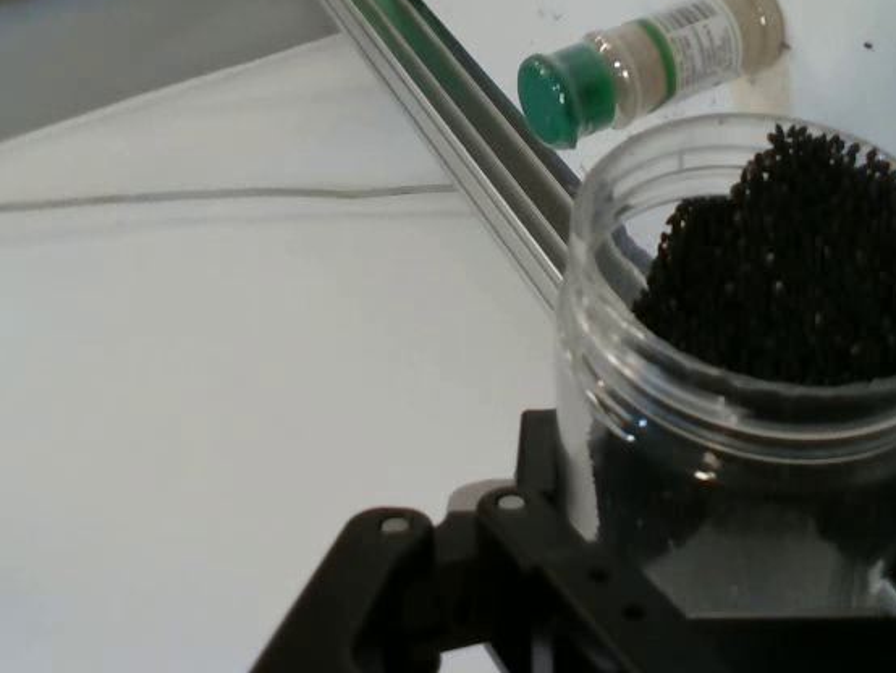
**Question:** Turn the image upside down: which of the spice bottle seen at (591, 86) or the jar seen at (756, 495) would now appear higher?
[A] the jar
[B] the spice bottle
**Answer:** [A] the jar

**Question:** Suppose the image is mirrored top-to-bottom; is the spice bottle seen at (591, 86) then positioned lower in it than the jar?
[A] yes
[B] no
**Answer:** [A] yes

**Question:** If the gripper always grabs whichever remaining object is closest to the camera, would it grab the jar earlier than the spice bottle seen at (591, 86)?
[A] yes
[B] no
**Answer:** [A] yes

